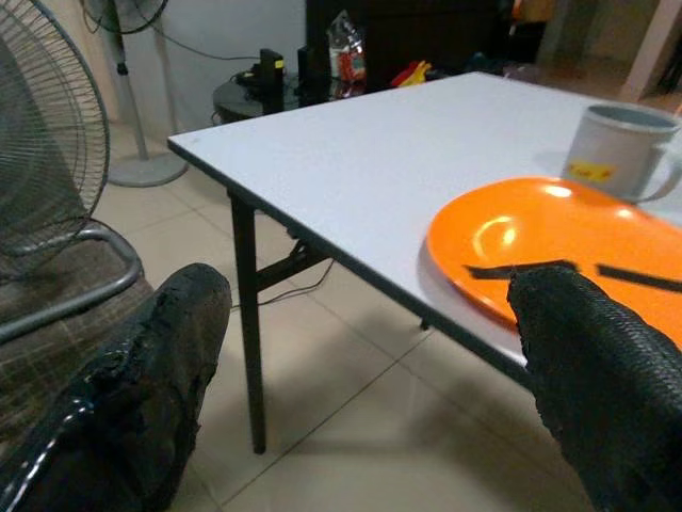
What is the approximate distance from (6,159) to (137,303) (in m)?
0.261

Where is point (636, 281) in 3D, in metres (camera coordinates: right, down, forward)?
(0.209, 0.020, 0.308)

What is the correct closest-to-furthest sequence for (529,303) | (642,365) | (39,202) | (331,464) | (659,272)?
1. (642,365)
2. (529,303)
3. (659,272)
4. (39,202)
5. (331,464)

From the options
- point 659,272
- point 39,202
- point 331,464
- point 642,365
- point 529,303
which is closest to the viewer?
point 642,365

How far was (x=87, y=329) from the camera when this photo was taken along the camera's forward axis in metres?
0.642

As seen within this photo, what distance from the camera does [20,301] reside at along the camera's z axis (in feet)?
2.138

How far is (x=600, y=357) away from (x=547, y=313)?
16 mm

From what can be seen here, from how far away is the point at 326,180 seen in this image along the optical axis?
451 mm

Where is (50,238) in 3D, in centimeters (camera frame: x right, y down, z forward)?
(-47.7, -2.3, 70.2)

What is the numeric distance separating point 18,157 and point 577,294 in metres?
0.682

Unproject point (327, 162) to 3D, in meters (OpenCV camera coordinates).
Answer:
(-0.017, -0.101, 0.489)

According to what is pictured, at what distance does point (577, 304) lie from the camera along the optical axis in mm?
77

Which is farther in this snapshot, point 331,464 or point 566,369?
point 331,464

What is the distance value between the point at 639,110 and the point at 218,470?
0.900 meters

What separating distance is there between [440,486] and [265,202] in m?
0.697

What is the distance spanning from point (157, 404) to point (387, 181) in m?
0.405

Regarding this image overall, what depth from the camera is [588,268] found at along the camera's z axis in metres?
0.323

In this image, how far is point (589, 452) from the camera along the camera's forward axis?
71 millimetres

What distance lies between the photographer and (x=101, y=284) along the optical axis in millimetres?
683

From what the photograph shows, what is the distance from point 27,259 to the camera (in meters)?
0.717

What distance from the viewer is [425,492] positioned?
2.679ft

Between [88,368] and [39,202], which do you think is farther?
[39,202]

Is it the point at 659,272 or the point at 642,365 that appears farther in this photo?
the point at 659,272
